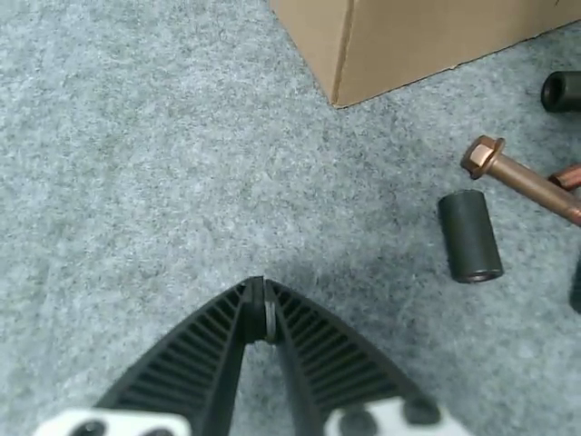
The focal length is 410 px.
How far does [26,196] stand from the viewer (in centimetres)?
18.0

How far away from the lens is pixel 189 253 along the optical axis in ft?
0.561

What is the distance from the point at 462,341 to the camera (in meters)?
0.159

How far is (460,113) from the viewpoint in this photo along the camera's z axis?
0.200m

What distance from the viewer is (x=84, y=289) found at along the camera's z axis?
16.5 cm

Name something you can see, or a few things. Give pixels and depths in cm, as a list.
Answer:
- bolt (522, 180): 17.4 cm
- sleeve (471, 236): 15.9 cm

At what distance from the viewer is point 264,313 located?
114mm

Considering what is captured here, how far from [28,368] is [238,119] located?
0.134 meters

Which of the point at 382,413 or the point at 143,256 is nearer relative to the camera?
the point at 382,413

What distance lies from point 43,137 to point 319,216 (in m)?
0.133

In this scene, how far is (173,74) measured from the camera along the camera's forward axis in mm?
206

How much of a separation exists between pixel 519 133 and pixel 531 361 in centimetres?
10.3

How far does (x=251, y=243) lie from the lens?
6.81 inches

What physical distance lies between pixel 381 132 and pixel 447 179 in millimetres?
37

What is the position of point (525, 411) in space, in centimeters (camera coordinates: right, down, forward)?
(8.7, 7.1, 15.0)

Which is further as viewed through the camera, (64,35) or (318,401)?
(64,35)

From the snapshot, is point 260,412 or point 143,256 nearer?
point 260,412

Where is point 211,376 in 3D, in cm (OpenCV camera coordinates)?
(-1.6, 3.3, 8.6)
